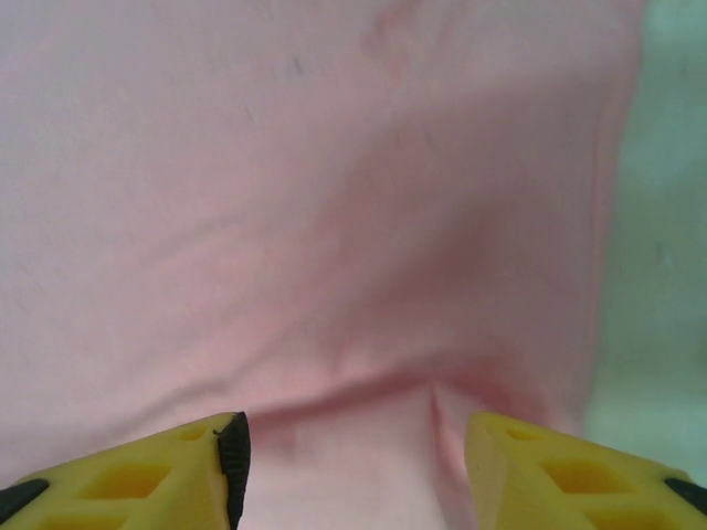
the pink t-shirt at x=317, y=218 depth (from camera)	16.6 cm
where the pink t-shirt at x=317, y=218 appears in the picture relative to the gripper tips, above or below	above
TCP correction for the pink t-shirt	1.4 cm left / 1.8 cm up
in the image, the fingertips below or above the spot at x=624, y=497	above
